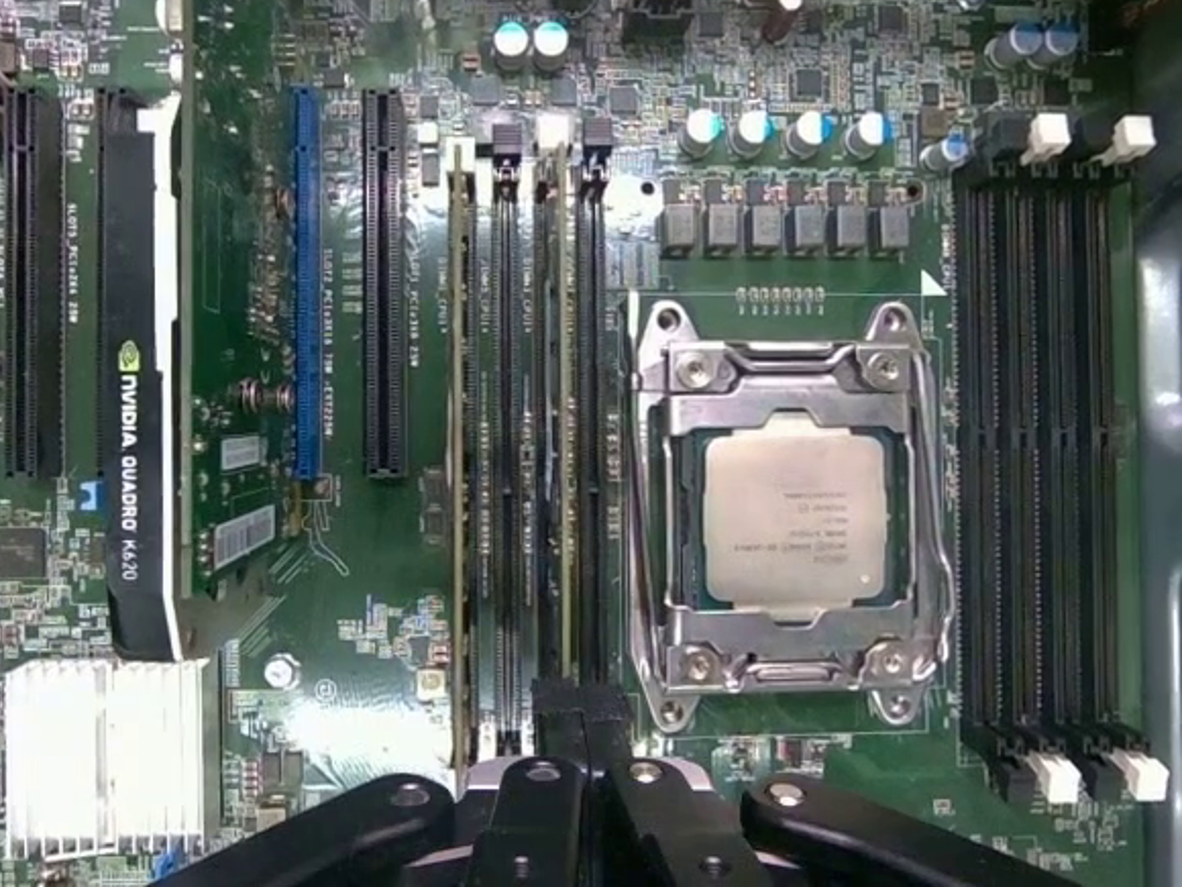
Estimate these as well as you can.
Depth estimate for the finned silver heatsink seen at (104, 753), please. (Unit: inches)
7.1 inches
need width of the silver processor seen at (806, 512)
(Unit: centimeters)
4.5 centimeters
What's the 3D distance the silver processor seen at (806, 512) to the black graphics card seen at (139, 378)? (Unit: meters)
0.144 meters
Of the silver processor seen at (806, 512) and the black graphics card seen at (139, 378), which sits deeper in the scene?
the silver processor
